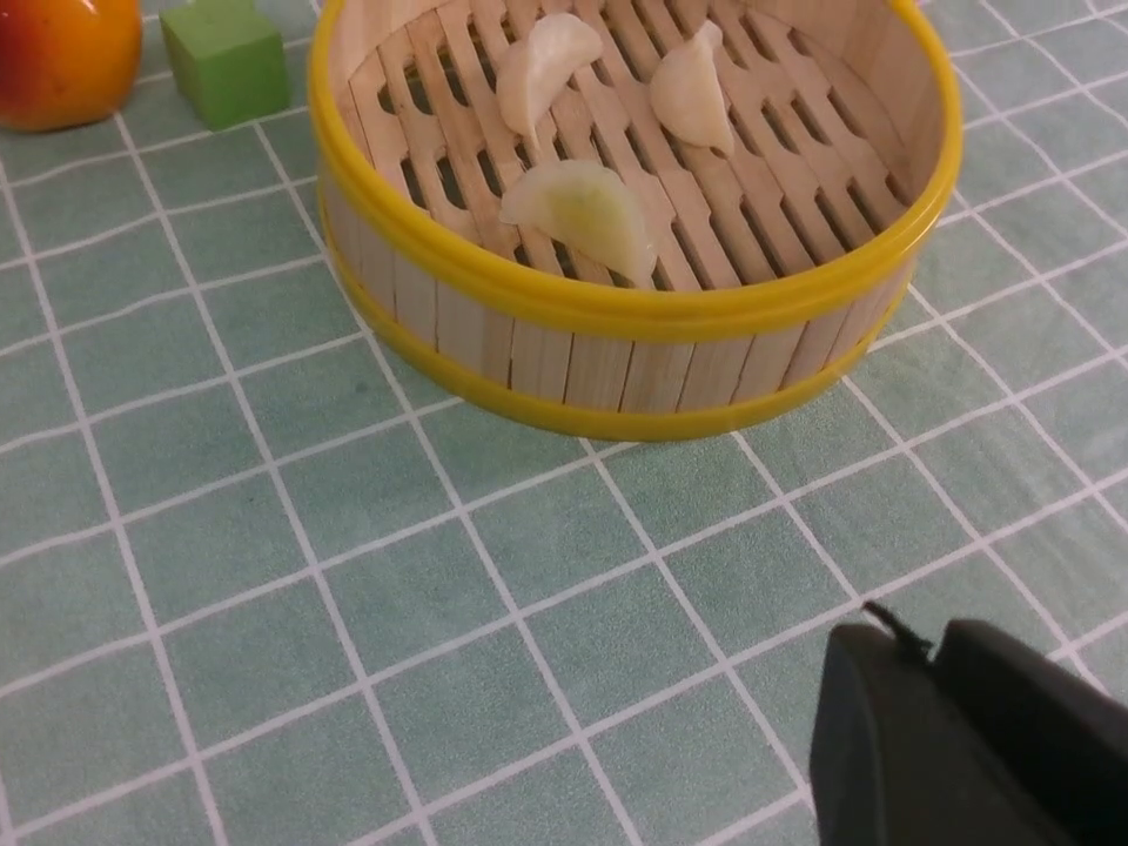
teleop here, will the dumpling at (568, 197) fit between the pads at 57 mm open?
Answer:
yes
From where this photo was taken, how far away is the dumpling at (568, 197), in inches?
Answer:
13.7 in
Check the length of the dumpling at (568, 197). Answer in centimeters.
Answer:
4.8 cm
